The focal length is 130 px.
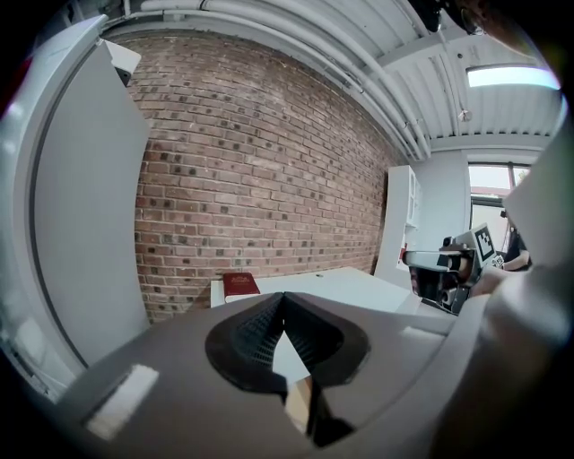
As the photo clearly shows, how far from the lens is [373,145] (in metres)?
1.303

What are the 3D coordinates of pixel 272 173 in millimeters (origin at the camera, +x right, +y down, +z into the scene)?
(-71, -326, 787)

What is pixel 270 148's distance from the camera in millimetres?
760

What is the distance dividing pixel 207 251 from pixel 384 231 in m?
1.803

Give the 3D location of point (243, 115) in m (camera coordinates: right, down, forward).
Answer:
(-0.240, -0.667, 0.651)

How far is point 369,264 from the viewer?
4.952 feet

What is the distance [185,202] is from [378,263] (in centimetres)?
196.7

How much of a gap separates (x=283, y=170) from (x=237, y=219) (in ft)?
1.370

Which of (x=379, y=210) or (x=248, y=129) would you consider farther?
(x=379, y=210)

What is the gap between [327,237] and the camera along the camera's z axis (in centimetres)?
107.4

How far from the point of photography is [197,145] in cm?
57.4

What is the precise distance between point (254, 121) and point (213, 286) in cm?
98.1

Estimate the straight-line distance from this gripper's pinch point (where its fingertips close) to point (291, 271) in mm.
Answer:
877

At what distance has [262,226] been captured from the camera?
80.3cm

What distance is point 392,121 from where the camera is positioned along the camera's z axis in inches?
49.09

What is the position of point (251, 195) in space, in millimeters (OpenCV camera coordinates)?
(-185, -178, 750)

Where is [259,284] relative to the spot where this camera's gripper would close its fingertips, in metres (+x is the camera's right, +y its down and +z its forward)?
(-0.151, 0.289, 0.647)

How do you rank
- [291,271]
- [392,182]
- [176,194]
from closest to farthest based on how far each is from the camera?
[176,194]
[291,271]
[392,182]

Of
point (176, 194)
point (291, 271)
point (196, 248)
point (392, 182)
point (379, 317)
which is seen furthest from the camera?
point (392, 182)

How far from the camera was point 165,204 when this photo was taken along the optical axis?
0.545m

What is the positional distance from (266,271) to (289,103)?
1.189m

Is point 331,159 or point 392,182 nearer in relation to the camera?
point 331,159

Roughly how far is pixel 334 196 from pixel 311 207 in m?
0.266

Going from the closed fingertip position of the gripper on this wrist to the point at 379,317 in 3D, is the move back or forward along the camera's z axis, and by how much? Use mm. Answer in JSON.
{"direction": "back", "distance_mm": 59}

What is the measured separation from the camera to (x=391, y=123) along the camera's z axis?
1272 millimetres

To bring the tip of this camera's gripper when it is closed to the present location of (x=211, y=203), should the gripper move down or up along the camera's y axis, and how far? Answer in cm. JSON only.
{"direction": "up", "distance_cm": 17.9}

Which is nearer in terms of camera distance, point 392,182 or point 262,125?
point 262,125
